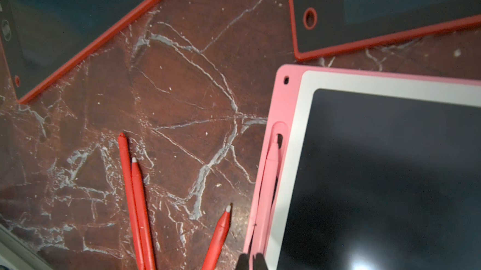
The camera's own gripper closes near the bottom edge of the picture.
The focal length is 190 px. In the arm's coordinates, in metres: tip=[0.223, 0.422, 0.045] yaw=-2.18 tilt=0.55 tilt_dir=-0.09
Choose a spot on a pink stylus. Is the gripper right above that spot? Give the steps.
Pink stylus: pixel (268, 189)
Spot straight below the gripper: (261, 242)
Offset right in the picture: about 0.005 m
Offset up in the picture: about 0.031 m
Picture right, in the arm's axes = (cos(yaw), sin(yaw)) = (cos(-2.18), sin(-2.18)) = (-0.572, -0.820)
Picture up, in the arm's axes = (-sin(yaw), cos(yaw)) = (0.820, -0.572)
Move = offset right * picture right + offset up * picture up = 0.005 * (-0.572, -0.820) + 0.031 * (0.820, -0.572) = (0.023, -0.022) m
New position = tip + move = (0.223, 0.422) + (0.023, -0.022) = (0.246, 0.400) m
Length of the move = sqrt(0.023^2 + (-0.022)^2) = 0.032 m
Lined up (within 0.02 m)? 0.032 >= 0.02, so no
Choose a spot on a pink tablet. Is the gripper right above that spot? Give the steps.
Pink tablet: pixel (279, 95)
Spot straight below the gripper: (261, 242)
Offset right in the picture: about 0.010 m
Offset up in the picture: about 0.086 m
Picture right, in the arm's axes = (cos(yaw), sin(yaw)) = (cos(-2.18), sin(-2.18)) = (-0.572, -0.820)
Picture up, in the arm's axes = (-sin(yaw), cos(yaw)) = (0.820, -0.572)
Move = offset right * picture right + offset up * picture up = 0.010 * (-0.572, -0.820) + 0.086 * (0.820, -0.572) = (0.065, -0.057) m
New position = tip + move = (0.223, 0.422) + (0.065, -0.057) = (0.288, 0.365) m
Length of the move = sqrt(0.065^2 + (-0.057)^2) = 0.086 m
Lined up (within 0.02 m)? 0.086 >= 0.02, so no
